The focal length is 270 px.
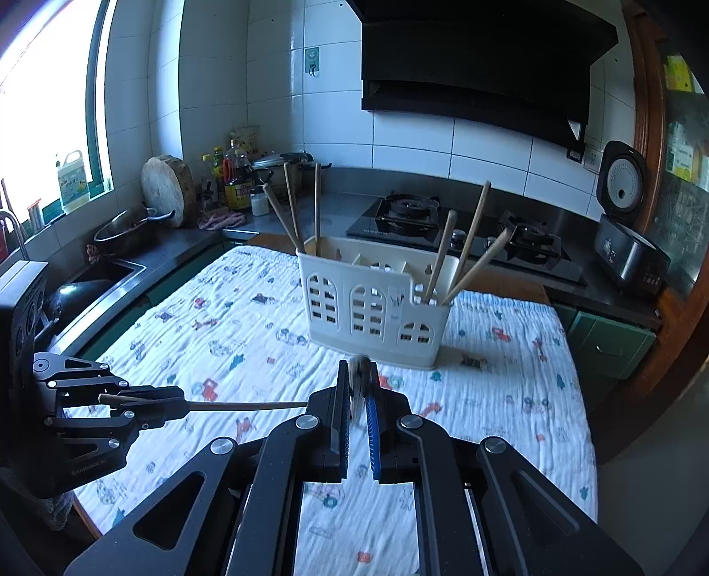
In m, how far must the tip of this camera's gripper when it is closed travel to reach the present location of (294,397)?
0.221

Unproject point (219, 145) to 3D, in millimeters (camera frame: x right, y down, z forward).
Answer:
(-615, -715, 989)

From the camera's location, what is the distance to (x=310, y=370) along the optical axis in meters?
0.358

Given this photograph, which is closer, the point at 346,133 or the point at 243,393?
the point at 243,393

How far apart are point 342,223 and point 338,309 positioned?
1.830ft

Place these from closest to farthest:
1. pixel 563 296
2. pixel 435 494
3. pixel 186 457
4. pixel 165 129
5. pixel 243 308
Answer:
pixel 435 494
pixel 186 457
pixel 243 308
pixel 563 296
pixel 165 129

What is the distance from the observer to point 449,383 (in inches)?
13.40

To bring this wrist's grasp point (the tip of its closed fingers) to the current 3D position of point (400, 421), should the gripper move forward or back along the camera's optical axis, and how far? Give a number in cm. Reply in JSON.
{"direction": "back", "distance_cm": 4.9}

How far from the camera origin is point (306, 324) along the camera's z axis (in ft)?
1.429

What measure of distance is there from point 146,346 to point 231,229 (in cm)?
56.7

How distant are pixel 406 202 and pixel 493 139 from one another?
47.5 centimetres

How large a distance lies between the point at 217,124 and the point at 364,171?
721 mm

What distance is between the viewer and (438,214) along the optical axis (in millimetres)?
821

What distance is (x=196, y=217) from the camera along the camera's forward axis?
888 mm

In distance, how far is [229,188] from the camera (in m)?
0.908

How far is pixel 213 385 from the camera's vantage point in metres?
0.326

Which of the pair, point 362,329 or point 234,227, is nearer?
point 362,329

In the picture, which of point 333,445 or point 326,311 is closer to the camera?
point 333,445

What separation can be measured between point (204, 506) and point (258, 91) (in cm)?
150.3

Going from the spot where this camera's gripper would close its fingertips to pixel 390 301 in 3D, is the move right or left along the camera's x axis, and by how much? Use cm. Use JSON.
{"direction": "right", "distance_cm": 4.1}

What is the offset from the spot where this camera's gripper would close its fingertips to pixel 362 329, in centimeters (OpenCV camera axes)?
(1.0, -0.1, 22.2)

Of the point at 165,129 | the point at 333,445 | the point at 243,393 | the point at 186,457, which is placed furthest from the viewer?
the point at 165,129

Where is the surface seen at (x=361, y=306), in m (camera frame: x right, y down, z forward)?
(0.009, 0.006, 0.331)

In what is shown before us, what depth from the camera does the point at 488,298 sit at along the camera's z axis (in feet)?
1.623

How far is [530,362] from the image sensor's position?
36.1cm

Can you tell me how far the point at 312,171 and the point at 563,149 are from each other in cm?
112.3

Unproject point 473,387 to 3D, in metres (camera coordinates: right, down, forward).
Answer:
(0.162, 0.116, 0.333)
